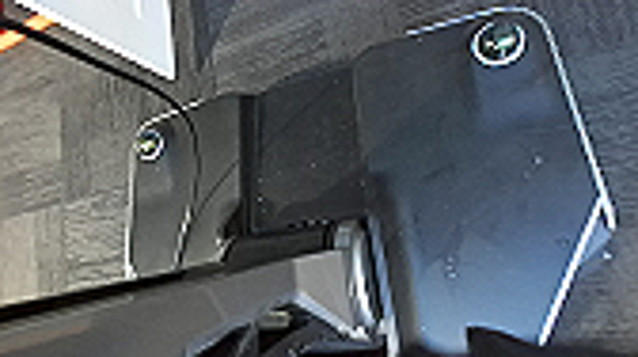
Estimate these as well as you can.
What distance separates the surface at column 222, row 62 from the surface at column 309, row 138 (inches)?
14.7 inches

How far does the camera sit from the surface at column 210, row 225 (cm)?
49.6 centimetres

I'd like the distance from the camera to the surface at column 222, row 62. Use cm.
74.1 centimetres

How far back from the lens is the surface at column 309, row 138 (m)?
0.496 metres

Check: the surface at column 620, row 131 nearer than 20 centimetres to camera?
No

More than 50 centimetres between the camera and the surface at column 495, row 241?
No

